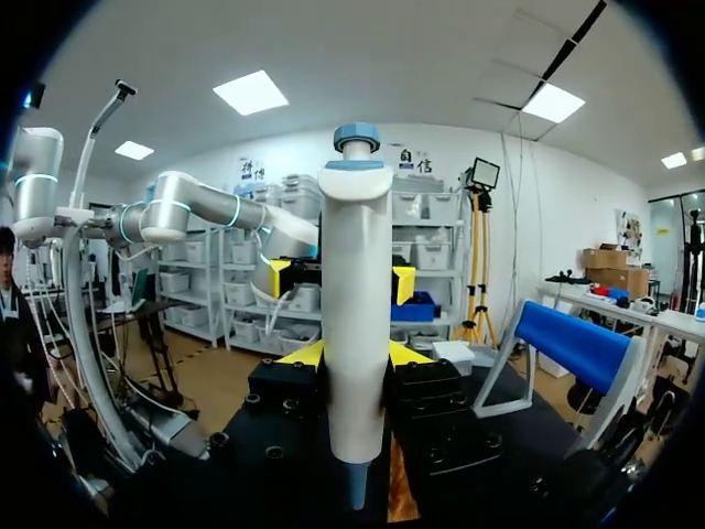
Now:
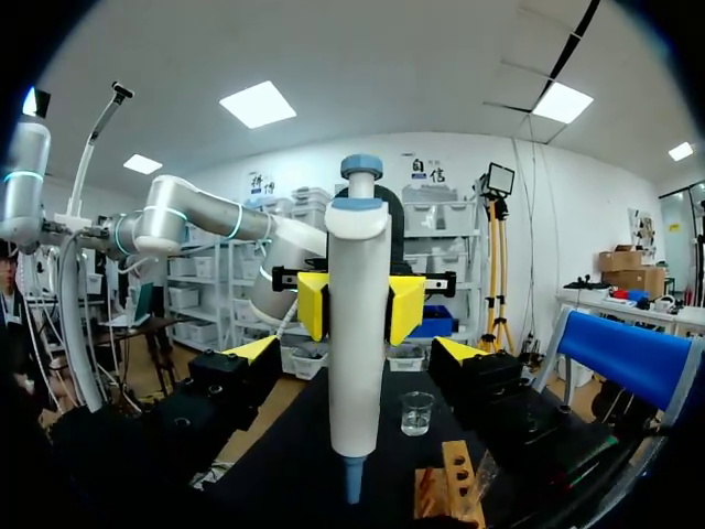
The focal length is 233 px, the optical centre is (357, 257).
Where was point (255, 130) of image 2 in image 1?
[247, 117]
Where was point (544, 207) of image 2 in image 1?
[529, 202]
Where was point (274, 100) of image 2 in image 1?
[267, 89]
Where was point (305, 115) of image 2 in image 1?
[297, 103]
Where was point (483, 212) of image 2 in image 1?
[467, 203]
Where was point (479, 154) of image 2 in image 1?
[467, 148]
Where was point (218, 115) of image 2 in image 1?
[211, 103]
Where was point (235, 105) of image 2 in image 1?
[228, 92]
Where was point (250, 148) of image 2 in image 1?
[241, 134]
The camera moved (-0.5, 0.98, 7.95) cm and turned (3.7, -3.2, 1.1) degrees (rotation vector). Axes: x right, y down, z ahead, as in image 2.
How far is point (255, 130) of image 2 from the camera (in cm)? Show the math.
Same point in image 1: (247, 117)
Lens distortion: too large to triangulate
Estimated depth ~ 221.5 cm
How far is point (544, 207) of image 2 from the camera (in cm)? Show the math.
Same point in image 1: (529, 202)
Lens distortion: too large to triangulate
Estimated depth ~ 203.7 cm
